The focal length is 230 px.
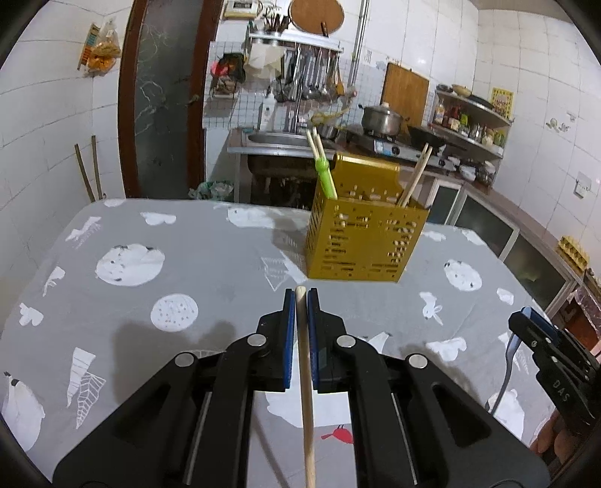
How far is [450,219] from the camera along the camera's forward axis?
1.442 metres

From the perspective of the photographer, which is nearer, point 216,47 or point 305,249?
point 305,249

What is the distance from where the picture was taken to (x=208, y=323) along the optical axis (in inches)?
9.29

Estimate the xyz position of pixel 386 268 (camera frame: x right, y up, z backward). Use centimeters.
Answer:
(12.8, -4.4, -33.0)

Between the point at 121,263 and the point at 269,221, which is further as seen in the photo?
the point at 269,221

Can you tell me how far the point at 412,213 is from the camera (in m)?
0.279

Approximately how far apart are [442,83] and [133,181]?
8.504 ft

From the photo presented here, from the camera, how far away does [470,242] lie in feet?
1.644

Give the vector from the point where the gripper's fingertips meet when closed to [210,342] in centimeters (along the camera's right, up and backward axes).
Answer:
(-9.6, -7.5, -8.7)

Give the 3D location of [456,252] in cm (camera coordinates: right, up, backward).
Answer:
(35.9, -3.0, -44.9)

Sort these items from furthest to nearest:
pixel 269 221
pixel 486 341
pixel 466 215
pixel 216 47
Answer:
pixel 466 215 > pixel 216 47 > pixel 269 221 > pixel 486 341

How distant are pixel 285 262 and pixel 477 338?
1.080 feet

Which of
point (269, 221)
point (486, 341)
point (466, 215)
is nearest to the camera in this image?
point (486, 341)

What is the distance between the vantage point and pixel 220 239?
0.364 metres

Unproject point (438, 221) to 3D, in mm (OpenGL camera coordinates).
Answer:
(989, 130, -1460)

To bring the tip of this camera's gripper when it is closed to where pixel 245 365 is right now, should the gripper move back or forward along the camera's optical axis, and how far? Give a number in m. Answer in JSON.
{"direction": "back", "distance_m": 0.070}

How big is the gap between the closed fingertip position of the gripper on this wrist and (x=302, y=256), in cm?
23.4

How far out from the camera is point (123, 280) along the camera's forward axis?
0.250 metres

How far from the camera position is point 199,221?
0.394 m

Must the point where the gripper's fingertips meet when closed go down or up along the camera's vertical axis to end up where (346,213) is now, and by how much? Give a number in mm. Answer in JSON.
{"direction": "up", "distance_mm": 65}

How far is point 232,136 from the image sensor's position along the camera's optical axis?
106.7 cm

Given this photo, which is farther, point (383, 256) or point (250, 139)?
point (250, 139)

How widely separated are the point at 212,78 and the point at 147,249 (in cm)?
129.1

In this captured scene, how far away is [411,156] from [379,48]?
2.896ft

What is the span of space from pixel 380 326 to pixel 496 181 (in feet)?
6.799

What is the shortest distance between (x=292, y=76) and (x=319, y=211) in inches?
50.20

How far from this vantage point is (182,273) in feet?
0.947
